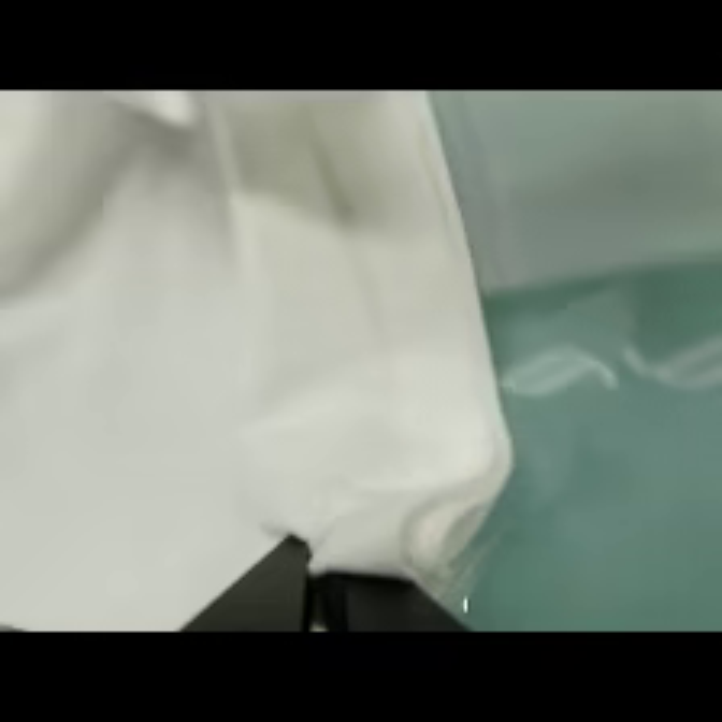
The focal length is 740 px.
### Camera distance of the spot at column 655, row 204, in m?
Approximately 0.147 m.

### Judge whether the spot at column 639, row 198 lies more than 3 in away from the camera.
Yes.

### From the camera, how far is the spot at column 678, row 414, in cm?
Approximately 16.5 cm.

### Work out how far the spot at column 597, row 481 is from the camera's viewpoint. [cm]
Approximately 18.4 cm.

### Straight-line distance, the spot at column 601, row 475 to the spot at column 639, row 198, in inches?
Approximately 2.7 in.

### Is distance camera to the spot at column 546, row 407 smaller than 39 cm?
Yes.

